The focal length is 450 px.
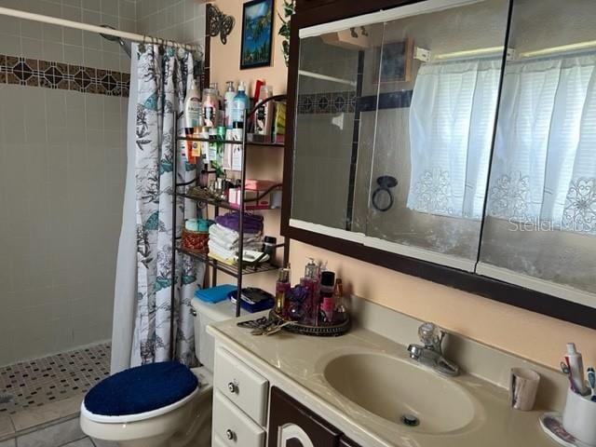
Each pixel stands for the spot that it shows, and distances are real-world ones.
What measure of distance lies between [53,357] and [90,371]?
1.09 ft

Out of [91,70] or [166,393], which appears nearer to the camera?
[166,393]

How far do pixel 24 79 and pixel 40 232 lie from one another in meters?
0.89

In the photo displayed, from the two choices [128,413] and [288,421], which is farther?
[128,413]

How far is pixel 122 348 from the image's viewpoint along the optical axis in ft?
7.65

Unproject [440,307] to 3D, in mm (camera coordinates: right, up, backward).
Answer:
(410, -243, -1310)

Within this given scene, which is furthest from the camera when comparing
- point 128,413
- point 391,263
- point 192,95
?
point 192,95

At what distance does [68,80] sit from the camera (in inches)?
107

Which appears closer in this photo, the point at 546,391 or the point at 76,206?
the point at 546,391

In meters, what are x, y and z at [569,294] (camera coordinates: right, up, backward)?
(0.60, -0.16, -1.00)

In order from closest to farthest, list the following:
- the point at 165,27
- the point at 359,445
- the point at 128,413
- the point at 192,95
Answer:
1. the point at 359,445
2. the point at 128,413
3. the point at 192,95
4. the point at 165,27

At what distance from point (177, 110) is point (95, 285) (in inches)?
59.9

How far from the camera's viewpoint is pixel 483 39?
1179mm

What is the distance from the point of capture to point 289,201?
5.53ft

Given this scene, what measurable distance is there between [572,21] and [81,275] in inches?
115

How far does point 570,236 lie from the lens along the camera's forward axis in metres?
1.06

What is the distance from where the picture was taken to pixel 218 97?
1.98 m

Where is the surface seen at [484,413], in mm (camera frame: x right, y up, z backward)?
(439, -446, -1066)

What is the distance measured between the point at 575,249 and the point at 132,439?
1524 mm

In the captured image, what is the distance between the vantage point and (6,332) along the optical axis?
2762mm

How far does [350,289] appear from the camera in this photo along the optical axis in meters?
1.58

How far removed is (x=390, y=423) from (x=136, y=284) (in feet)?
5.41

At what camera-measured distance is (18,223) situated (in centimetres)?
269
